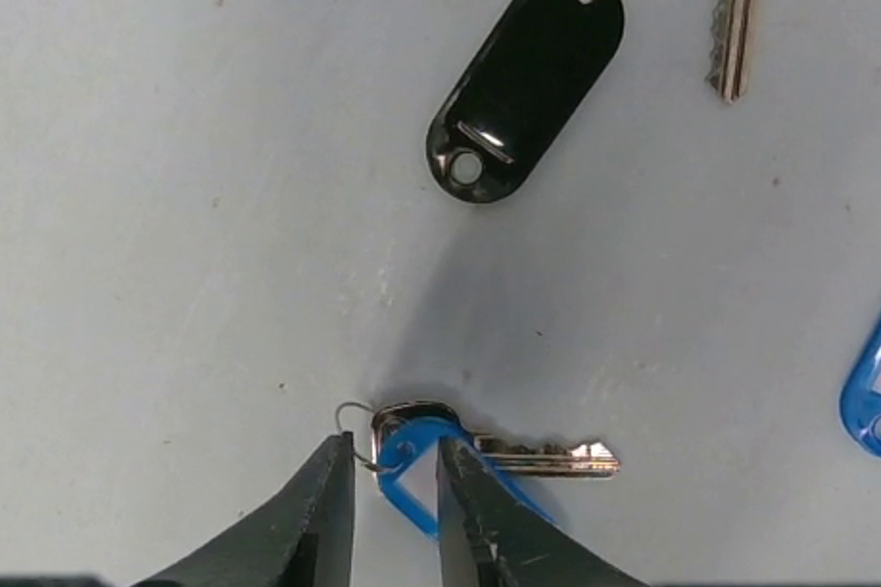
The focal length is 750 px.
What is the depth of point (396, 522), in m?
0.170
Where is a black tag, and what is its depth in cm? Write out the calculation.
Pixel: (555, 39)
Endpoints: (479, 51), (569, 114)
Span in pixels = √((569 - 479)² + (114 - 51)²) = 110 px
True span ≈ 2.1 cm
Distance = focal length · true span / span in pixels = 750 · 2.1 / 110 = 14.3 cm
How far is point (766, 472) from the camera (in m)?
0.155
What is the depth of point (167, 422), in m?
0.174
